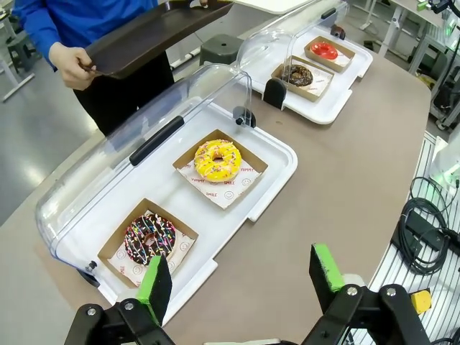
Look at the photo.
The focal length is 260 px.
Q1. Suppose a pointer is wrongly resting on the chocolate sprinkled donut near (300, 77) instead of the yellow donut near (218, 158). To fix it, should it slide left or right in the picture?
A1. Left

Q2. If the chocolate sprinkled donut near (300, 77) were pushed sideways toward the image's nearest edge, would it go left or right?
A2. Right

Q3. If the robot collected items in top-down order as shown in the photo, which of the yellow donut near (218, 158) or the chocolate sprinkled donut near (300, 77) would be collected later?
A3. The yellow donut

